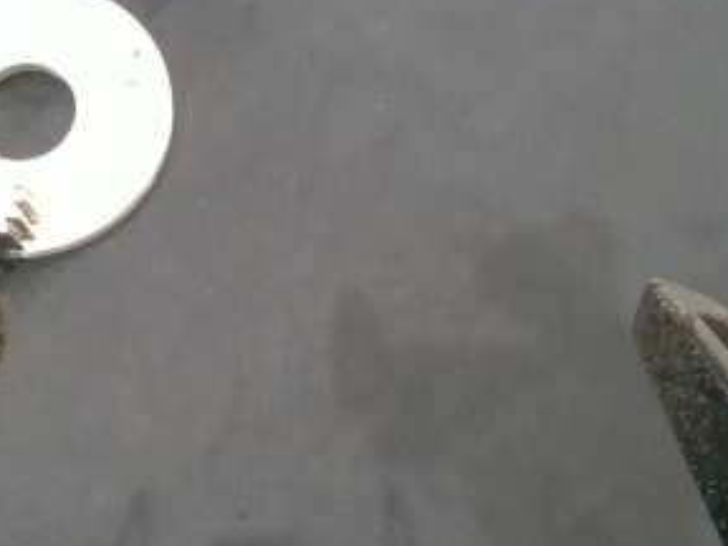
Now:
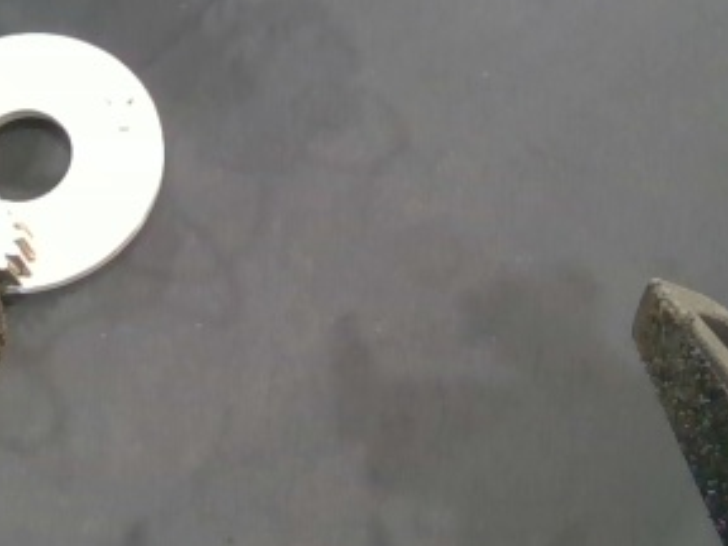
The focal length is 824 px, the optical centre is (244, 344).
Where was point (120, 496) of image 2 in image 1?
[128, 469]
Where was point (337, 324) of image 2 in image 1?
[355, 290]
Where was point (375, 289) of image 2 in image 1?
[395, 252]
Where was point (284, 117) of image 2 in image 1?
[300, 69]
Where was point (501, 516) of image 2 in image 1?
[526, 492]
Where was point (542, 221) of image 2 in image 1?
[573, 179]
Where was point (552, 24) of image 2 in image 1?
out of view
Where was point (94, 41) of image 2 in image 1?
out of view
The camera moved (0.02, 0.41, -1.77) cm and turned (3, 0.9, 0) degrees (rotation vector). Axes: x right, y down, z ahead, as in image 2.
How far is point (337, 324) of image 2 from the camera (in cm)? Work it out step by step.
Same point in image 1: (355, 290)
Lens distortion: small
With the camera's turn undone = (355, 290) rotated by (-3, -0.9, 0) degrees = (342, 333)
Parallax in y = 333 − 324 = 9 px, too small to triangulate
Depth ≈ 38.4 cm
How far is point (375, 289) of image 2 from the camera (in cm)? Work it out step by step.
Same point in image 1: (395, 252)
Lens distortion: small
With the camera's turn undone = (395, 252) rotated by (-3, -0.9, 0) degrees = (381, 296)
Parallax in y = 296 − 289 = 7 px, too small to triangulate
Depth ≈ 38.8 cm
